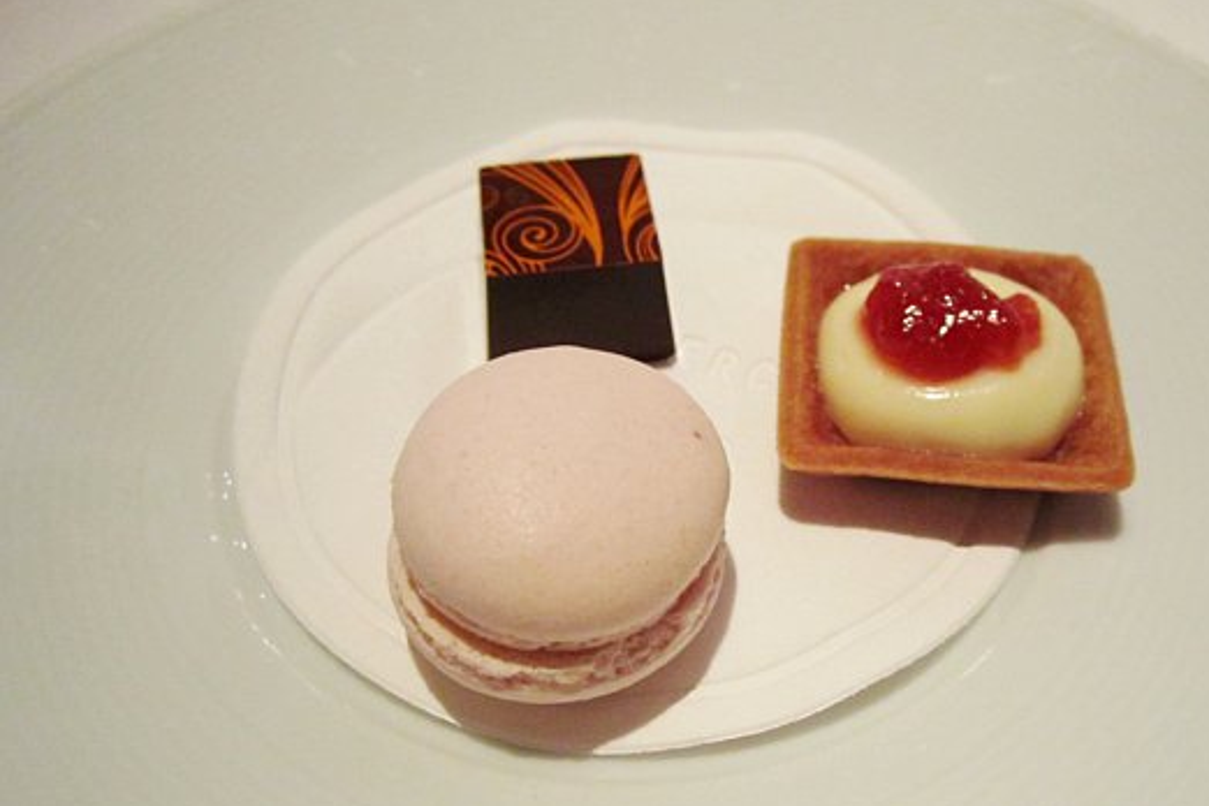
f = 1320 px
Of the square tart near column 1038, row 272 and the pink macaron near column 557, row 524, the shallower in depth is the pink macaron.
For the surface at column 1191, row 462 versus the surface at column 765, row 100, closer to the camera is the surface at column 1191, row 462.
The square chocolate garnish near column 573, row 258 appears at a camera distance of 182mm.
